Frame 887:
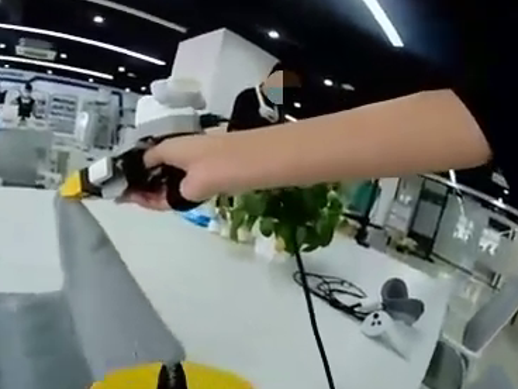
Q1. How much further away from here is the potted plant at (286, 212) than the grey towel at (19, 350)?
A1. 601 millimetres behind.

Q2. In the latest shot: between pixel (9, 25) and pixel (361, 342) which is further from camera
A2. Pixel (9, 25).

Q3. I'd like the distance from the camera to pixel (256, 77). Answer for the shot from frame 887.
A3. Roughly 3774 millimetres.

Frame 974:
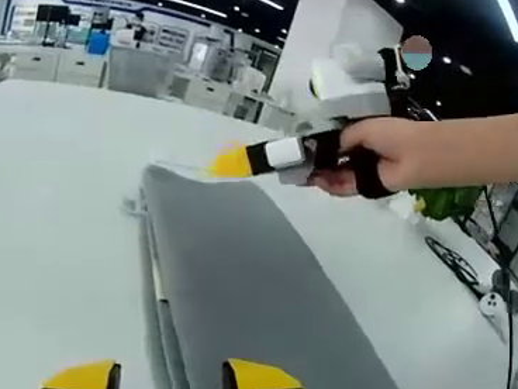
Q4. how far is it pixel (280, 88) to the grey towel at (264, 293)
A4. About 3925 millimetres, straight-line.

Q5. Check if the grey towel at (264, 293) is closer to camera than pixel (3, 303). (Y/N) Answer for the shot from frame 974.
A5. N

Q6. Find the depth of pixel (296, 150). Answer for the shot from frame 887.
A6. About 231 millimetres.

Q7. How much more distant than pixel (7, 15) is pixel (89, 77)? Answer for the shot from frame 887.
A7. Depth difference is 2133 millimetres.

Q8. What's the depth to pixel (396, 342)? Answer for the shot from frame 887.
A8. 554 millimetres, roughly.

